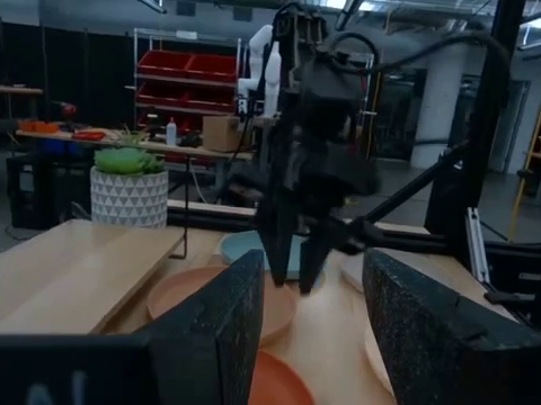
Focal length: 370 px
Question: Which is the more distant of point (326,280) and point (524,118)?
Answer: point (524,118)

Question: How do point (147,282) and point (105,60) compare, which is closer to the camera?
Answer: point (147,282)

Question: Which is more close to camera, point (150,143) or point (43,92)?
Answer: point (150,143)

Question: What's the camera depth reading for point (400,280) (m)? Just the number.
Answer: 0.08

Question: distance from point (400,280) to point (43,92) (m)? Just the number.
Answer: 4.89

